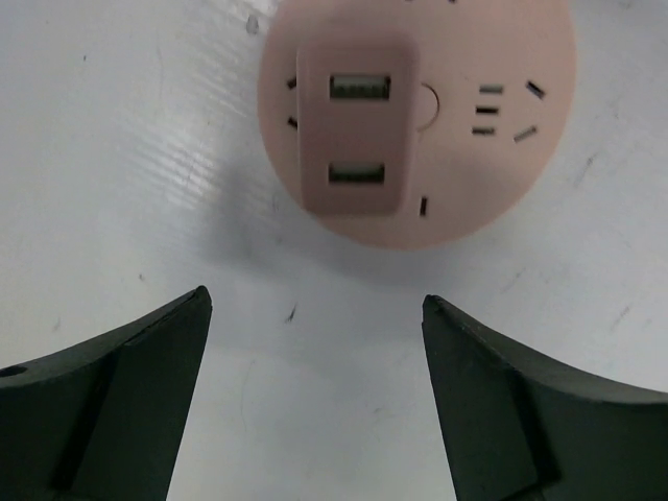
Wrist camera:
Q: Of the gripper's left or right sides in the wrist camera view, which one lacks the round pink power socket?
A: left
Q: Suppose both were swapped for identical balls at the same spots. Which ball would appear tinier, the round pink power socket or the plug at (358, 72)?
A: the round pink power socket
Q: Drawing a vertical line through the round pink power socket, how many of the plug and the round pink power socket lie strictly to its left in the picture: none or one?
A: one
